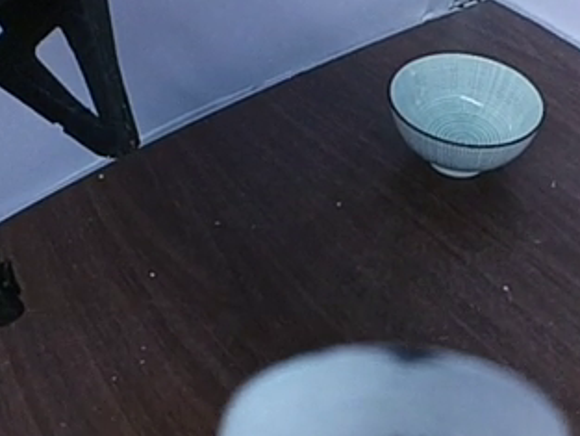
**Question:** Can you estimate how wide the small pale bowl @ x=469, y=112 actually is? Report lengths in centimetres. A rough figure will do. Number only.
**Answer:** 11

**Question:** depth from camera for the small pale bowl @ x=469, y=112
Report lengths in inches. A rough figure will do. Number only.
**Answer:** 19

